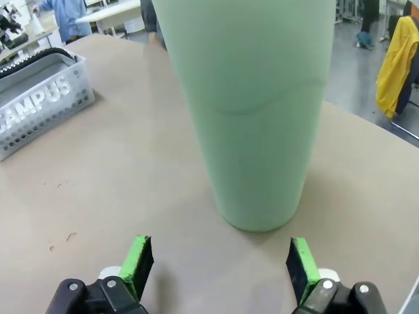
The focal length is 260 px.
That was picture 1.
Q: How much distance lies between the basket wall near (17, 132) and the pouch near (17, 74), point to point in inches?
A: Around 4 in.
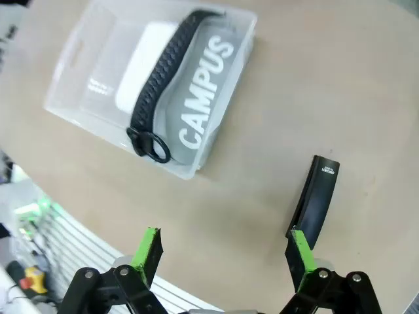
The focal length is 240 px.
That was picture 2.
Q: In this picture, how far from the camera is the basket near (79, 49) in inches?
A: Depth: 13 in.
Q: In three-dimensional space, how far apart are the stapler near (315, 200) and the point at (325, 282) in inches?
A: I'd say 7 in.
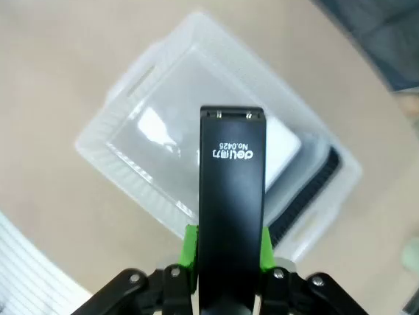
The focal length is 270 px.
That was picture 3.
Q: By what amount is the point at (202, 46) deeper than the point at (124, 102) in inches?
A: Around 2 in deeper.
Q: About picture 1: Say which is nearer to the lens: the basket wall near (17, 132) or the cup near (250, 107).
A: The cup, it seems.
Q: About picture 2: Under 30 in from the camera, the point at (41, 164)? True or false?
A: true
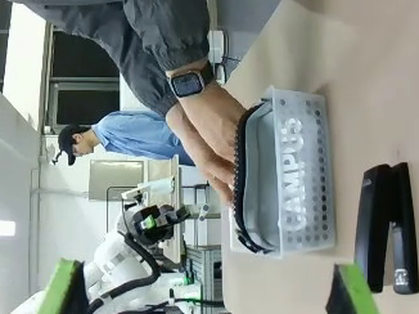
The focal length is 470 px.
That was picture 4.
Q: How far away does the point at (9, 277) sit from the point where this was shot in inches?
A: 167 in from the camera.
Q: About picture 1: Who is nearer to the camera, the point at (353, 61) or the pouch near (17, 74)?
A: The pouch near (17, 74) is closer to the camera.
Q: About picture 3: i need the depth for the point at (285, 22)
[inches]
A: It's roughly 14 in from the lens.
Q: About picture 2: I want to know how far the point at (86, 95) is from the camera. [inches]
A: Around 15 in.
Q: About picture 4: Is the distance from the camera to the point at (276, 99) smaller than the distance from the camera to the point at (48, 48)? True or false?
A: true
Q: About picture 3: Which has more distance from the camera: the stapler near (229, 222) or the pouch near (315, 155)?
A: The pouch is farther.
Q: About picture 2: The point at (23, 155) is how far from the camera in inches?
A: 18 in, roughly.
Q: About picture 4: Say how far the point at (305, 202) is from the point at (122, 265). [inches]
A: Just about 28 in.
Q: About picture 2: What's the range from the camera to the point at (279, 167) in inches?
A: The point at (279, 167) sits about 12 in away.
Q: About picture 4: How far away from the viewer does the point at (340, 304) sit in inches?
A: 5 in, roughly.
